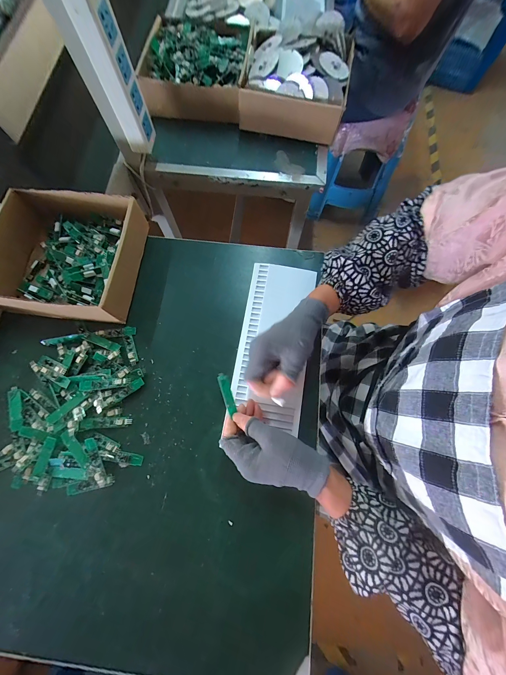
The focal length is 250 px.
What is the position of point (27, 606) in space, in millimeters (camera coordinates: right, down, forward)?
(-285, 341, 321)

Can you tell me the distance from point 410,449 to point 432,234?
0.831 feet

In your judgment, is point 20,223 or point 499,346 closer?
point 499,346

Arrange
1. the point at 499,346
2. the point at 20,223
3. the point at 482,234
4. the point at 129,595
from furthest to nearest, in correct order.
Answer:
the point at 20,223 → the point at 129,595 → the point at 482,234 → the point at 499,346

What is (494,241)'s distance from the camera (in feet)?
0.817

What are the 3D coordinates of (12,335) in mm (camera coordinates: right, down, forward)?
(-393, -3, 415)

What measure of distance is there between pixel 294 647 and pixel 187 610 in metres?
0.138

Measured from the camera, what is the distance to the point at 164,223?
65.6 centimetres

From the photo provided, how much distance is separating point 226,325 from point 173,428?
17.8cm

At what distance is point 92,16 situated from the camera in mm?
309

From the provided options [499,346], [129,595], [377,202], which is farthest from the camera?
[377,202]

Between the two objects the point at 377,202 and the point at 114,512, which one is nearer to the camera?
the point at 114,512

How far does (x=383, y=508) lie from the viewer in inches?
11.46

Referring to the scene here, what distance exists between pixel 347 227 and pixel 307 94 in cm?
99.8

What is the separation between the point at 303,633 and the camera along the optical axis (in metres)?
0.310

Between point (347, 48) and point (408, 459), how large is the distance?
2.267 feet

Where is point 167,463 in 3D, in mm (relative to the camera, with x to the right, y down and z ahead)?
(-122, 180, 362)

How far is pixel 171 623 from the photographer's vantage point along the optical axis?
12.47 inches

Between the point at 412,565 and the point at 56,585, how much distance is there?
432 millimetres

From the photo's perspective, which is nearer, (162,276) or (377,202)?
(162,276)

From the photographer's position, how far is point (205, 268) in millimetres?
442

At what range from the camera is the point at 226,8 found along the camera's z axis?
61.5 centimetres

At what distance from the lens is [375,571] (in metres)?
0.262
